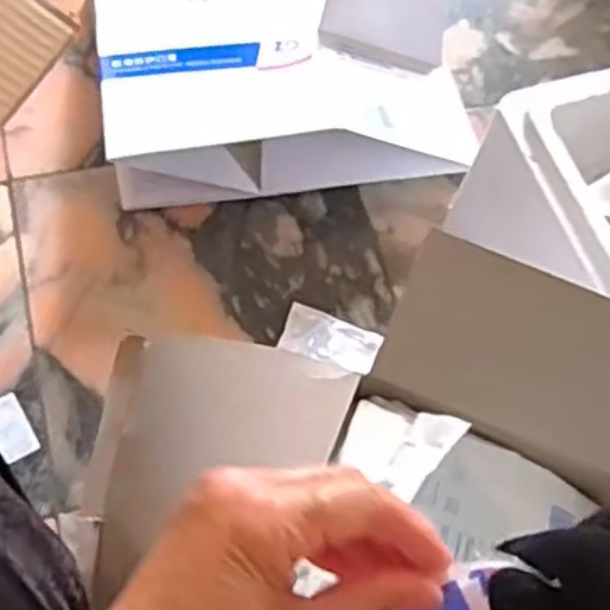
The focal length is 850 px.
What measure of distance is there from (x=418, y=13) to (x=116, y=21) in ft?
1.19

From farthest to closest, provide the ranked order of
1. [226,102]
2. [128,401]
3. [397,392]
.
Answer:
[226,102]
[128,401]
[397,392]

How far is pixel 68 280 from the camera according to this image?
929mm

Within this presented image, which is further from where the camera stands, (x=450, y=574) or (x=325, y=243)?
(x=325, y=243)

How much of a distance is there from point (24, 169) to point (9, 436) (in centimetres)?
32.7

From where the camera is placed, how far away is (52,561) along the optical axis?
1.399 ft

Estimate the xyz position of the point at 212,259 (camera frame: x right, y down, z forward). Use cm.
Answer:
(-10.3, -5.0, 94.4)

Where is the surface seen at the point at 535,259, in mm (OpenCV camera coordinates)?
(186, -37, 706)

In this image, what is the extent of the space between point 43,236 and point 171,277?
156 millimetres

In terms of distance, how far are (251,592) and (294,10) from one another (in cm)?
88.4

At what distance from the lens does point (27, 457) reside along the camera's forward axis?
2.743 feet

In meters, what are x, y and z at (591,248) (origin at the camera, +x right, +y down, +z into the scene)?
(0.214, -0.042, 0.657)

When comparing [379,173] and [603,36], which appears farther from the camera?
[603,36]

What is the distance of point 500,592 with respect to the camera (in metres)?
0.30

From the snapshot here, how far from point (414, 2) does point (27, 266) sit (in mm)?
553

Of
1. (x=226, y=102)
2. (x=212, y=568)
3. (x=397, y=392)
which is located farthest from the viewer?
(x=226, y=102)

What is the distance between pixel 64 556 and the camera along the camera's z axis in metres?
0.43

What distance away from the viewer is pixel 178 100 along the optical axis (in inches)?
37.17

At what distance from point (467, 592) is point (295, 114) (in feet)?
2.35

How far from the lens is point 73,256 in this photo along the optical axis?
94.1 cm

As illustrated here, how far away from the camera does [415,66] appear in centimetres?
106.0

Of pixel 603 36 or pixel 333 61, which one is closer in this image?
pixel 333 61

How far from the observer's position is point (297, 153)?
98.7 centimetres
